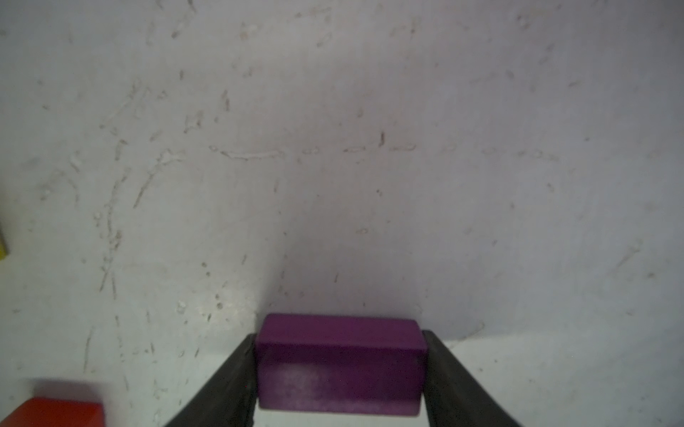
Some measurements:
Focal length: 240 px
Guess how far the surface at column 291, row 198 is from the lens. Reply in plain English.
The surface at column 291, row 198 is at a depth of 0.086 meters.
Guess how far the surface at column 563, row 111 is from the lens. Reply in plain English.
The surface at column 563, row 111 is at a depth of 0.083 meters.
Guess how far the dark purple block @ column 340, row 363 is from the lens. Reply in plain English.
The dark purple block @ column 340, row 363 is at a depth of 0.084 meters.
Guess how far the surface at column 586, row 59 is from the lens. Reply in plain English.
The surface at column 586, row 59 is at a depth of 0.079 meters.
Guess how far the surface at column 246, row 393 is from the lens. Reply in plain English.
The surface at column 246, row 393 is at a depth of 0.082 meters.
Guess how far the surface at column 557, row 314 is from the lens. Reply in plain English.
The surface at column 557, row 314 is at a depth of 0.101 meters.
